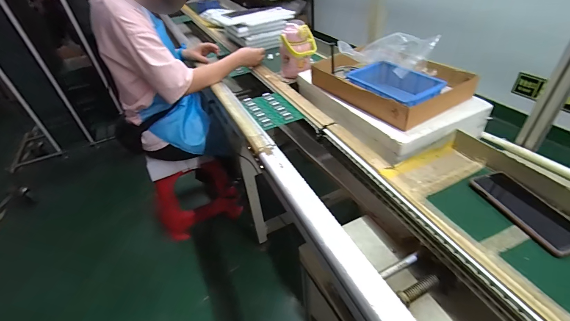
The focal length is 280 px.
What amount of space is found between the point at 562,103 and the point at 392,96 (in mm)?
425

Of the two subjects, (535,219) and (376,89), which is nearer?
(535,219)

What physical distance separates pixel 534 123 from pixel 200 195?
1415 millimetres

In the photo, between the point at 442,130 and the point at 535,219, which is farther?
the point at 442,130

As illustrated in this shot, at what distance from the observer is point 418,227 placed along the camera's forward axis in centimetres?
48.8

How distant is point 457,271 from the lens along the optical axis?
1.437ft

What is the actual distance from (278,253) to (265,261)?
2.73 inches

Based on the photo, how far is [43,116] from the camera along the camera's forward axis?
155.9 cm

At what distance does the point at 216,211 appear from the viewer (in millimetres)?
1391

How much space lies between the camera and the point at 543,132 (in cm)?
71.3

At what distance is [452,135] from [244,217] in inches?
41.21

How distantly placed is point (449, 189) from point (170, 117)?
37.20 inches

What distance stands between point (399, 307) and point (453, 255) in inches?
5.38

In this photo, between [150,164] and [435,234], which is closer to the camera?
[435,234]

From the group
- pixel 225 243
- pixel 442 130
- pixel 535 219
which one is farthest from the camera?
pixel 225 243

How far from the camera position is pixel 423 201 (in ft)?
1.596

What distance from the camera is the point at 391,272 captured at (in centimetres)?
47.6

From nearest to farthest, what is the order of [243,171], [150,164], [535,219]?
[535,219]
[243,171]
[150,164]

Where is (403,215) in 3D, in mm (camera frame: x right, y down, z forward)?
(218, 101, 518)

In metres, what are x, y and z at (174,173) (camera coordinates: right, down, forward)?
(-0.472, 0.055, 1.199)

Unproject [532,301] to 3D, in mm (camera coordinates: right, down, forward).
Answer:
(310, 176, 351)

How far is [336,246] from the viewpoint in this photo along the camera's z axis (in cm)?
43.8

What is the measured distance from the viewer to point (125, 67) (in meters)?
0.910
